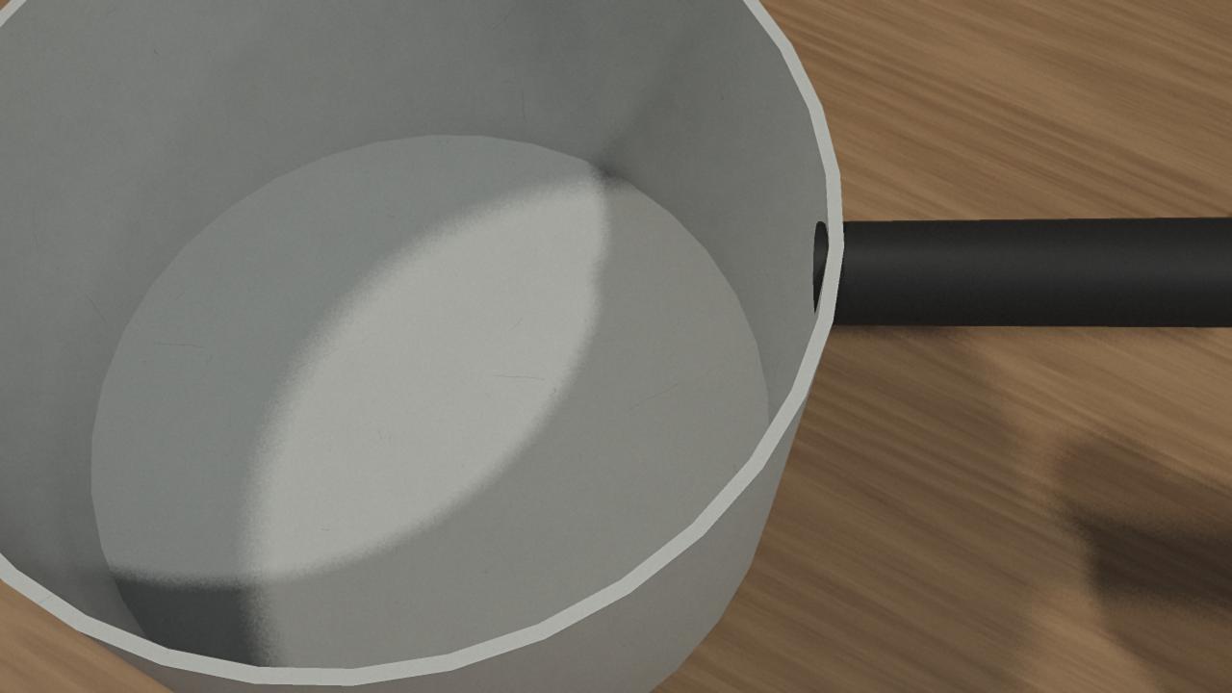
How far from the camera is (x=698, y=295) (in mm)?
410

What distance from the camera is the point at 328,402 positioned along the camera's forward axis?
0.396m

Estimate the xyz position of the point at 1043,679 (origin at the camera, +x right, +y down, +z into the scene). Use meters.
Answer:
(0.110, 0.085, 0.364)

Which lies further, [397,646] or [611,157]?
[611,157]

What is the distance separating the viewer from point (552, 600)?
37.0 cm

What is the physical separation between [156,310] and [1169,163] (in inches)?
12.05

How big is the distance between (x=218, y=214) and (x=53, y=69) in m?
0.091

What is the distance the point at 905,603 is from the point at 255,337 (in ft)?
0.641

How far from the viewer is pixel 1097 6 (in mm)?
459

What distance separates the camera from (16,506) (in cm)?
31.8

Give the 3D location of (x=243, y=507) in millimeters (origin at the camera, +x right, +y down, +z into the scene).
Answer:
(-101, 44, 383)

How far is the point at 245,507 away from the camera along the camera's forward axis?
38.3cm

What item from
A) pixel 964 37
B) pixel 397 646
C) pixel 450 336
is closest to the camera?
pixel 397 646

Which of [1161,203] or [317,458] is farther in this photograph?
[1161,203]

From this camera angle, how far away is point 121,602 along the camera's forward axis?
36.9 cm

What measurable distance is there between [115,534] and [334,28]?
0.149 m

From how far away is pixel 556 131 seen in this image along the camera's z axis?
0.423 metres

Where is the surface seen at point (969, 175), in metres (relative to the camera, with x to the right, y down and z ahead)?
(0.108, -0.052, 0.431)

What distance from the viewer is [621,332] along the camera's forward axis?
405 millimetres

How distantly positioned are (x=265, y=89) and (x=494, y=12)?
0.069m

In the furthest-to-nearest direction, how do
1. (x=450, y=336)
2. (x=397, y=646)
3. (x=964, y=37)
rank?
1. (x=964, y=37)
2. (x=450, y=336)
3. (x=397, y=646)

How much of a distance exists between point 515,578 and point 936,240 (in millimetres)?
151

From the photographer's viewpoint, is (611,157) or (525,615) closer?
(525,615)
